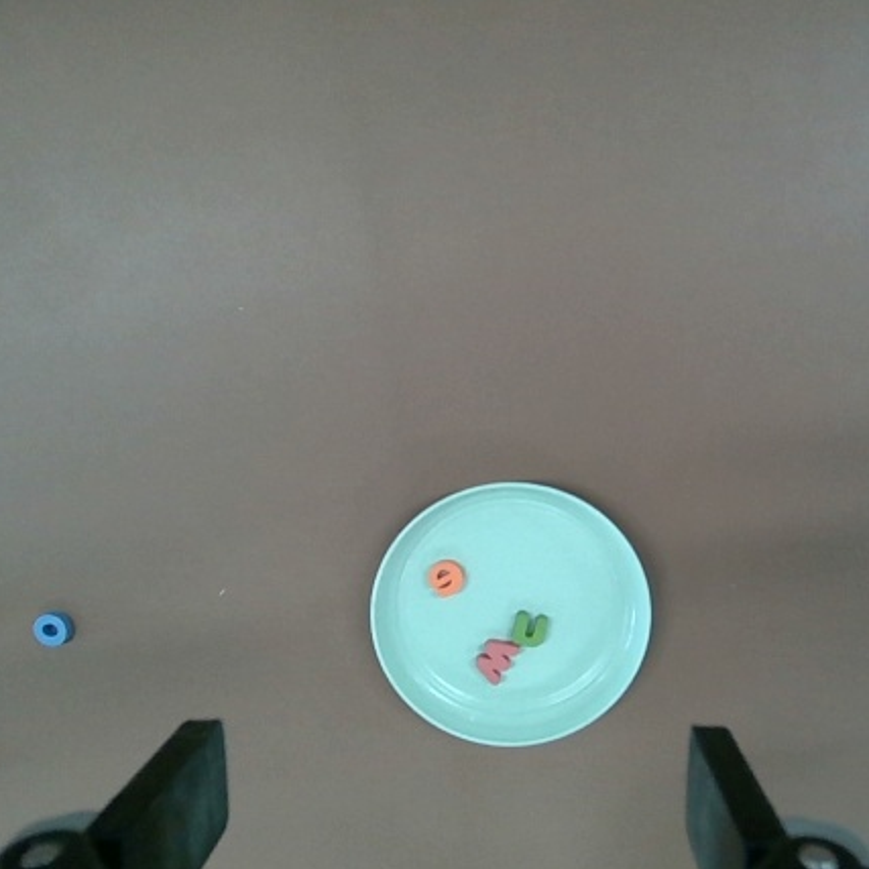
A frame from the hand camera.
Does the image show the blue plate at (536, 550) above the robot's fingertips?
Yes.
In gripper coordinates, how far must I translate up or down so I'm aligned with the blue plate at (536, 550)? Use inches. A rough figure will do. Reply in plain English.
Shift 2 inches down.
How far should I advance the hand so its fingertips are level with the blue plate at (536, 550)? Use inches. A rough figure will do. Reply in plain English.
16 inches from the fingertips.
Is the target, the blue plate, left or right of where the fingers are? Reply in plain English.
Right for the blue plate.
